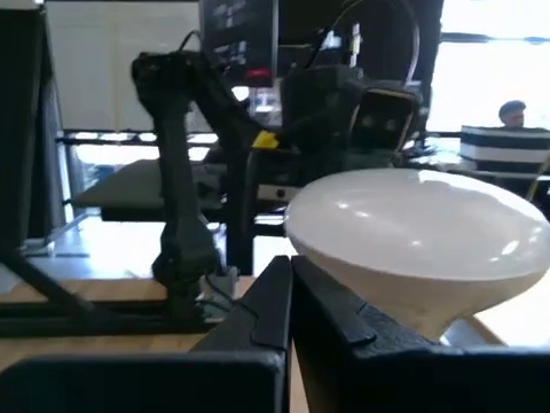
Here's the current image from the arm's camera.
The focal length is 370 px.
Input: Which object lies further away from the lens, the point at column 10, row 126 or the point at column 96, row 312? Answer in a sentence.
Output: Seen from the camera, of the point at column 10, row 126 and the point at column 96, row 312 the further one is the point at column 10, row 126.
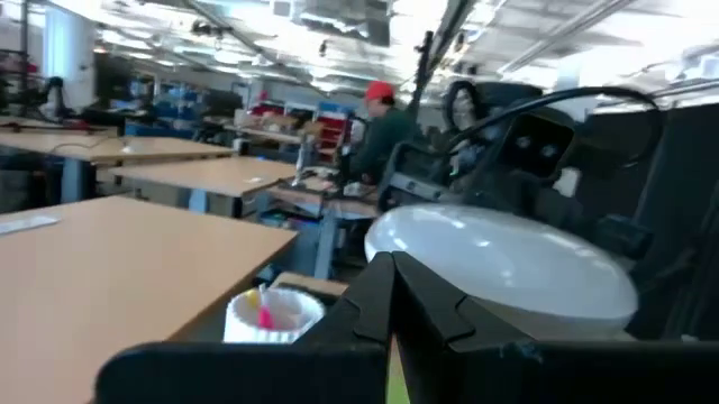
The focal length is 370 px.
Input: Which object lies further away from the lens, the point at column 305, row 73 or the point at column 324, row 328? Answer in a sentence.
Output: Seen from the camera, of the point at column 305, row 73 and the point at column 324, row 328 the further one is the point at column 305, row 73.
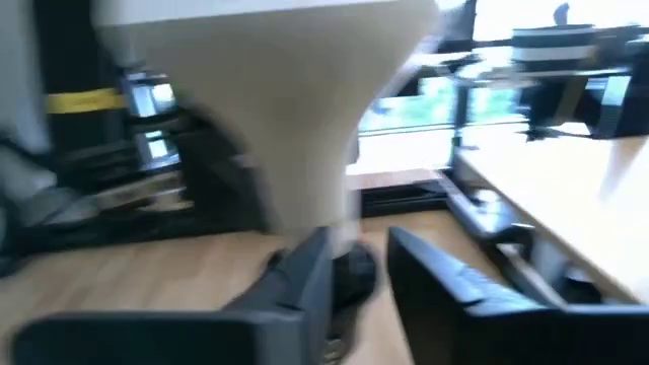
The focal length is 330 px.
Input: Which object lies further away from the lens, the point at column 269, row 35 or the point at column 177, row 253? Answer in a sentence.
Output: Seen from the camera, of the point at column 269, row 35 and the point at column 177, row 253 the further one is the point at column 177, row 253.
